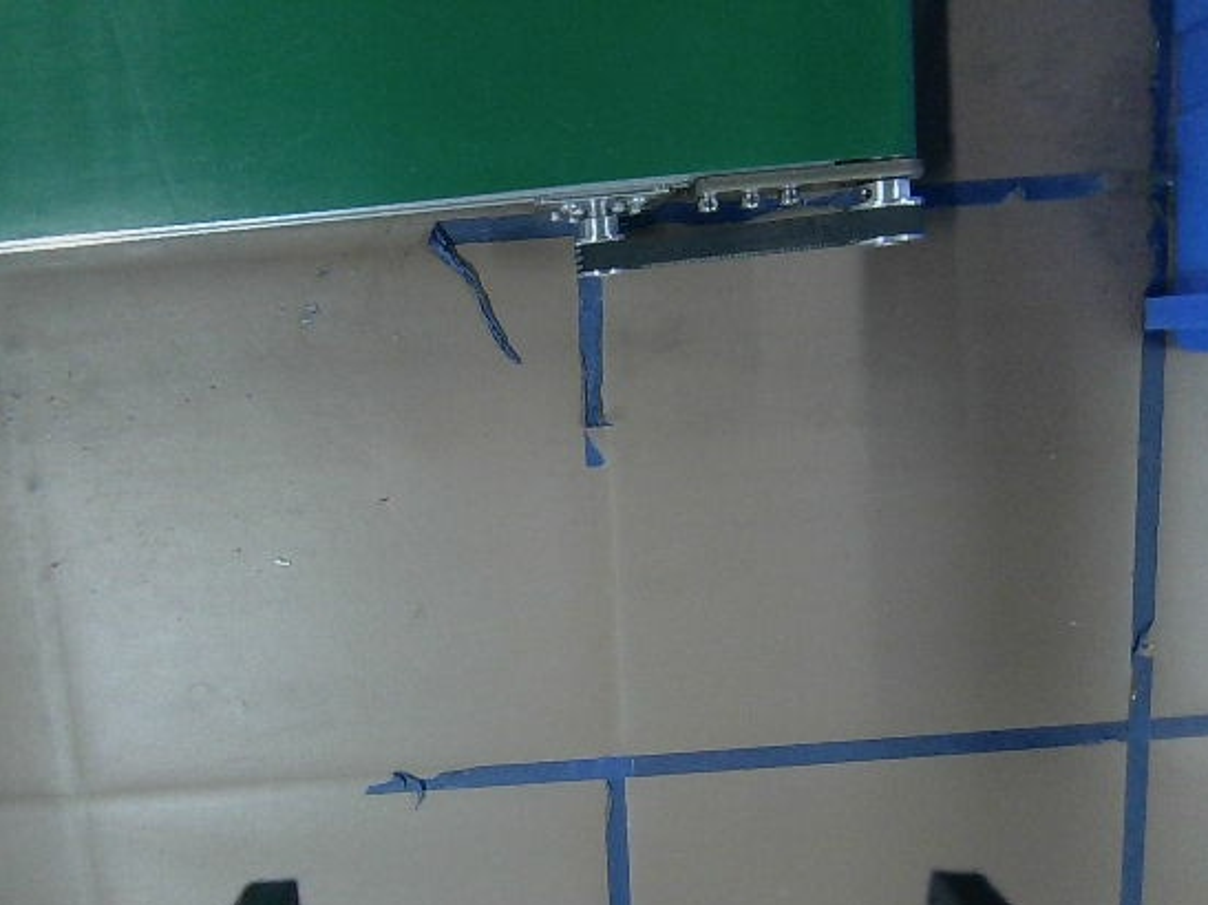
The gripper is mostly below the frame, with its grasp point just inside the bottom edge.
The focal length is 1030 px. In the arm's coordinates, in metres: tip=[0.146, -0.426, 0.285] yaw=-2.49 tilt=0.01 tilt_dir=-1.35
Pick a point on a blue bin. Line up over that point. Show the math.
Blue bin: pixel (1198, 310)
Spot straight below the gripper: (558, 593)
Gap right in the image ≈ 0.246 m
Gap up in the image ≈ 0.112 m
Image right, in the arm's axes = (cos(yaw), sin(yaw)) = (cos(-2.49), sin(-2.49)) = (-0.795, -0.606)
Image up, in the arm's axes = (-sin(yaw), cos(yaw)) = (0.606, -0.795)
Move = gap right × image right + gap up × image up = 0.246 × (-0.795, -0.606) + 0.112 × (0.606, -0.795) = (-0.128, -0.238) m
Target = tip + move = (0.146, -0.426) + (-0.128, -0.238) = (0.018, -0.664) m
Distance to move = √((-0.128)² + (-0.238)²) = 0.270 m
Lined up before the move (within 0.02 m)? 0.270 ≥ 0.02, so no
